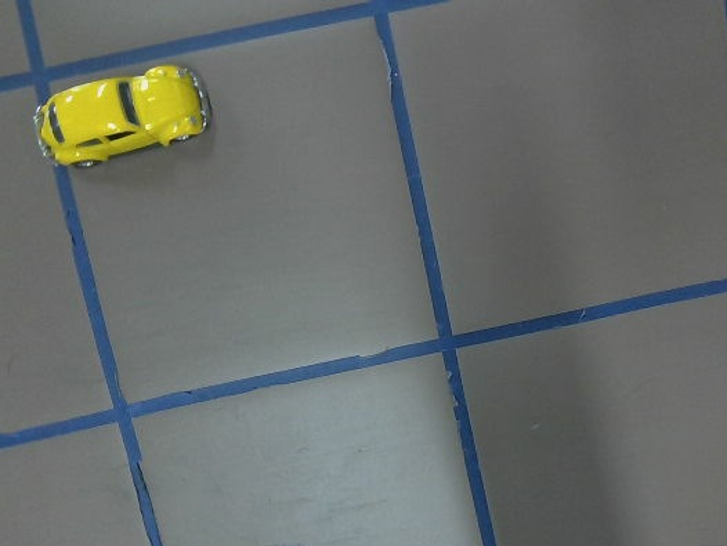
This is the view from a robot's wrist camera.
teleop here, will the car fit between the pads at 19 mm open? -> no
For this image, determine the depth of the car. In millimetres, please. -> 410 mm
How long is the car from one end to the other in millimetres? -> 111 mm
